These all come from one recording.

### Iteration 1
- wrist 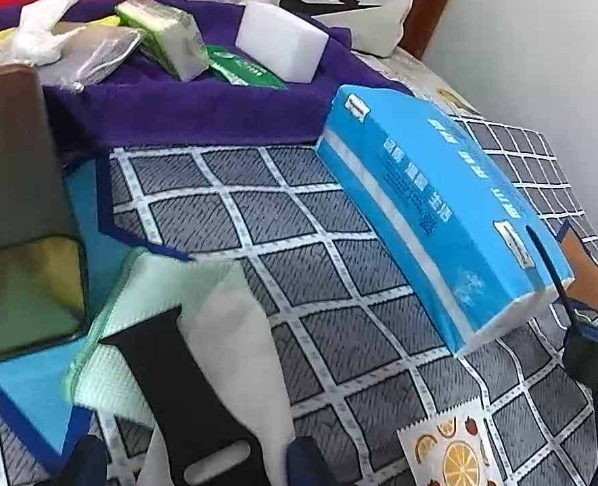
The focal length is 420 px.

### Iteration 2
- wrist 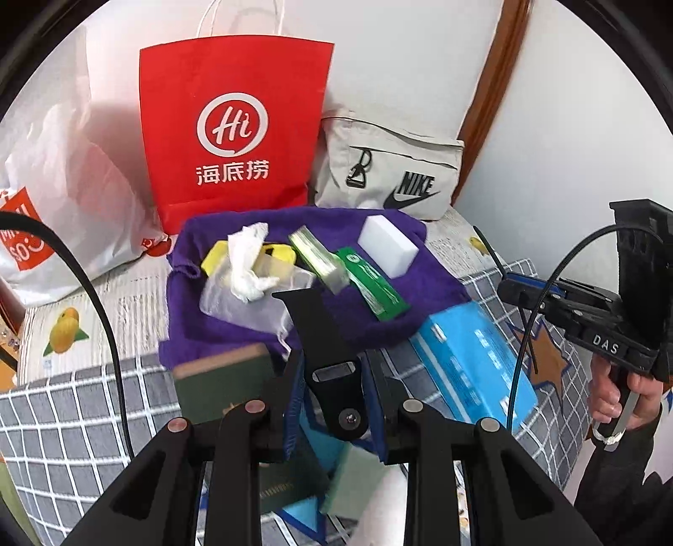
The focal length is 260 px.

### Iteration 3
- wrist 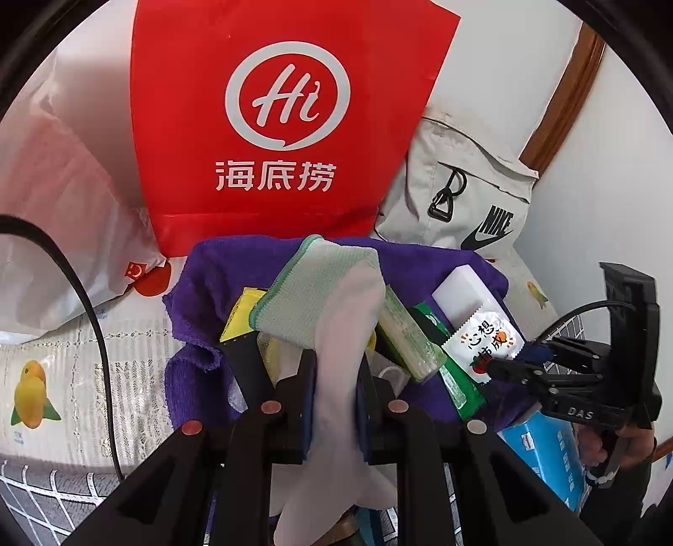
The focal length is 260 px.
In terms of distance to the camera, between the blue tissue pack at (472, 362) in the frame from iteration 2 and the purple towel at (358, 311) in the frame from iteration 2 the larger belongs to the purple towel.
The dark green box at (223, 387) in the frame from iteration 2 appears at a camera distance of 16.1cm.
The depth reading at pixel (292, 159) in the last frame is 17.8cm.
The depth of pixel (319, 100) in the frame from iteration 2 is 25.7cm.
